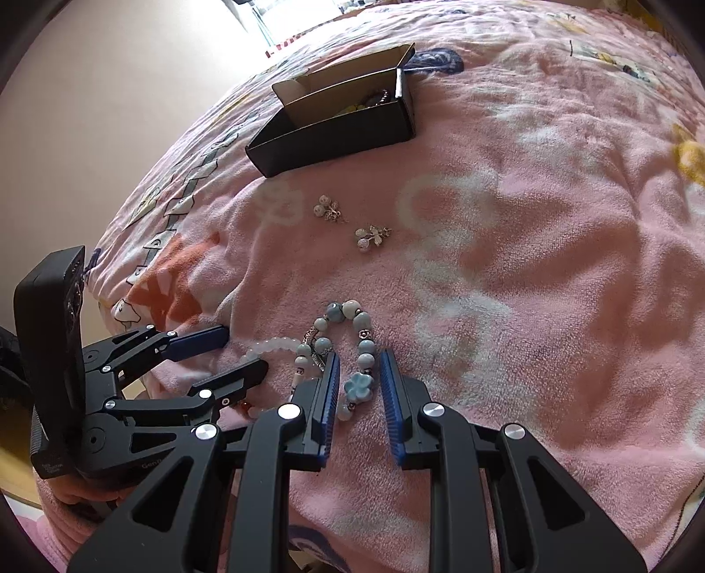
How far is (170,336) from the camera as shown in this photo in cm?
16.7

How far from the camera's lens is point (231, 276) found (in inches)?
7.90

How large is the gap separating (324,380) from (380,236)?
0.093 meters

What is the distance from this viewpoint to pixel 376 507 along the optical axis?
0.298 feet

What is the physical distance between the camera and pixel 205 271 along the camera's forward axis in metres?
0.214

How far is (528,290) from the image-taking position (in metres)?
0.106

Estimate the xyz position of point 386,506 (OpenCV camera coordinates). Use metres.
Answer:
(0.014, 0.094, 0.090)

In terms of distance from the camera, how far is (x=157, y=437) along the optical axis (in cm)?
7.9

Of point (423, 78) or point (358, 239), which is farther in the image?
point (423, 78)

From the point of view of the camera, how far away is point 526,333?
0.098 meters

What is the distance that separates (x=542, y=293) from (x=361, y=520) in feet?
0.432

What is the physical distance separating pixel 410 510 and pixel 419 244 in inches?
5.24

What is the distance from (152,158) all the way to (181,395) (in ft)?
5.612

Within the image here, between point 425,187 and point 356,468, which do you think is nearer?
point 356,468

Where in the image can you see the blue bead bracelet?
(361, 353)

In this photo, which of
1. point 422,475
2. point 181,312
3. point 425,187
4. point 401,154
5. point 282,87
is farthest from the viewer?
point 282,87

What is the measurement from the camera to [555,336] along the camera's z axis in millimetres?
91

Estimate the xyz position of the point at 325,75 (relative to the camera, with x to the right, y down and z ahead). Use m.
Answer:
(-0.043, -0.314, 0.302)
